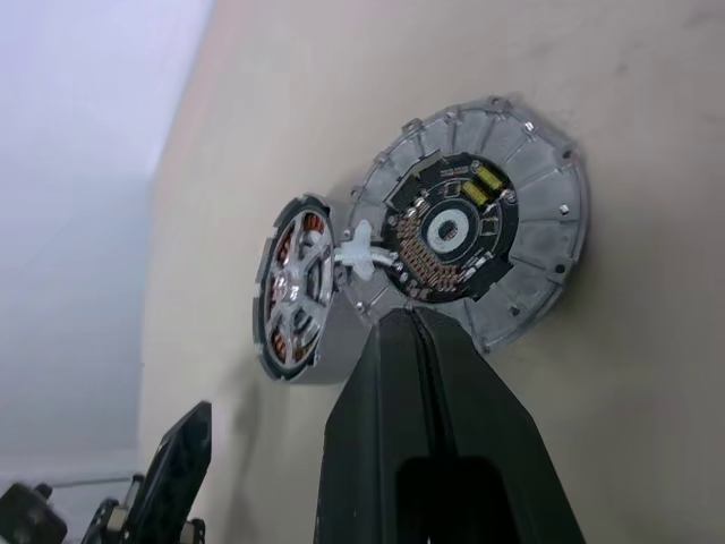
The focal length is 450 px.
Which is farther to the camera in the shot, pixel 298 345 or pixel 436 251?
pixel 298 345

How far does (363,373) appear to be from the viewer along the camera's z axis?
0.243ft

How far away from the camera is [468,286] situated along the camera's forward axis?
0.422 ft

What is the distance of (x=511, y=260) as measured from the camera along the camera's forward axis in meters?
0.12

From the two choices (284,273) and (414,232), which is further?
(284,273)

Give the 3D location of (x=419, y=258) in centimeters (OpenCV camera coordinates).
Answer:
(1.9, -0.5, 14.5)

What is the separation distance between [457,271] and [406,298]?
0.071 ft

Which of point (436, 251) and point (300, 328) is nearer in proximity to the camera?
point (436, 251)

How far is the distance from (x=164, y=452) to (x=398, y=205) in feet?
0.68

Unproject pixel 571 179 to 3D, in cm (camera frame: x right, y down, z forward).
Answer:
(5.4, -2.4, 11.3)

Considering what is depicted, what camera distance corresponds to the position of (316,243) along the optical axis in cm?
19.0

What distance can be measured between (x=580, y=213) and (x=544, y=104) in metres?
0.04

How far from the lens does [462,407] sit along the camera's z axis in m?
0.06

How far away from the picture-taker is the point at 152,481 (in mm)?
250

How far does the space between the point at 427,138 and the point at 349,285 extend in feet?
0.20

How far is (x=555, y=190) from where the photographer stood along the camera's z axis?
4.56 inches

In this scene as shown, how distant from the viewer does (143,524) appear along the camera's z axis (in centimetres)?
24.1

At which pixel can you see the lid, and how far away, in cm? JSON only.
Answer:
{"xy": [531, 227], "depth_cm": 11.9}
